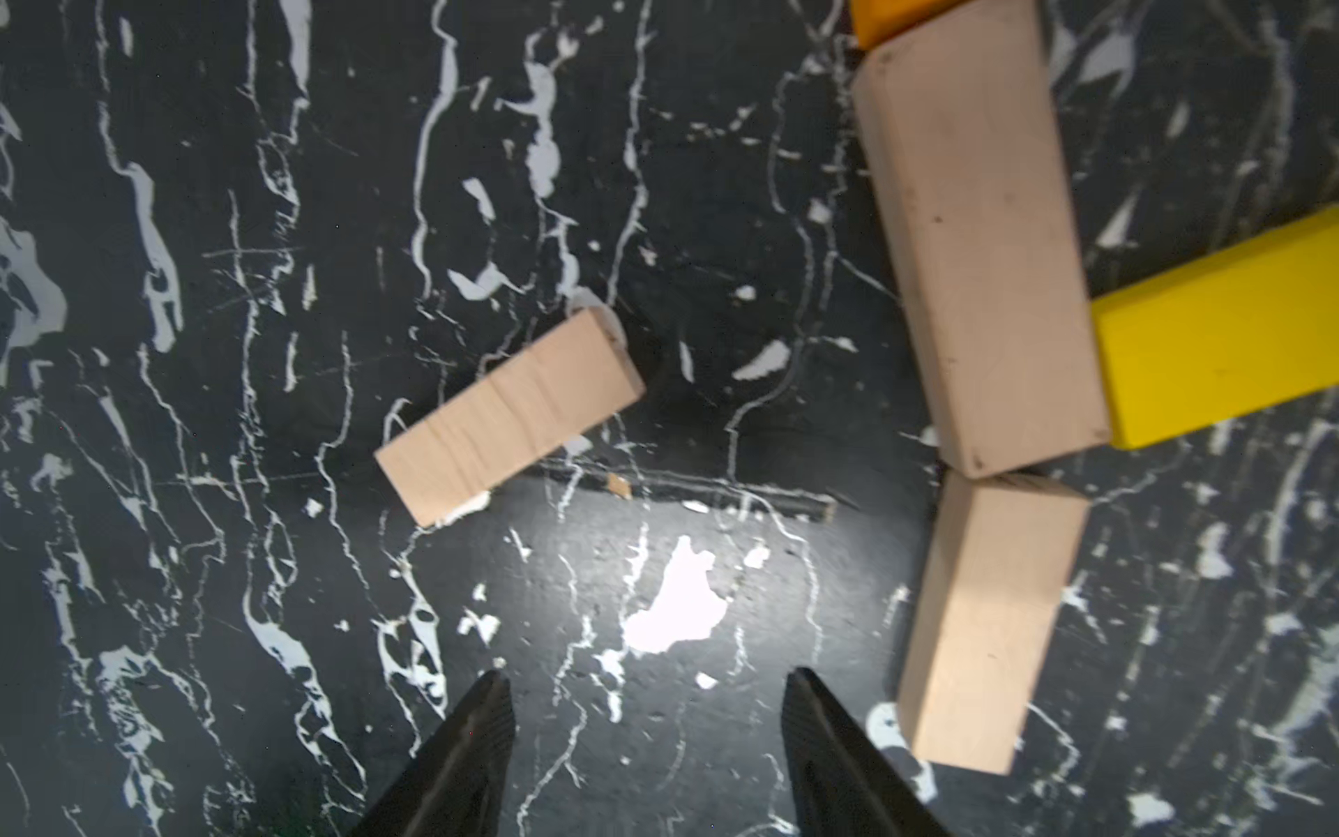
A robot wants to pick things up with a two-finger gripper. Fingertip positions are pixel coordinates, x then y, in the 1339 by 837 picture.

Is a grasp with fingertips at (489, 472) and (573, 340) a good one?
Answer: No

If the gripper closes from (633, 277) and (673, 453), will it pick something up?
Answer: No

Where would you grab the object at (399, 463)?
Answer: [[470, 339], [560, 490]]

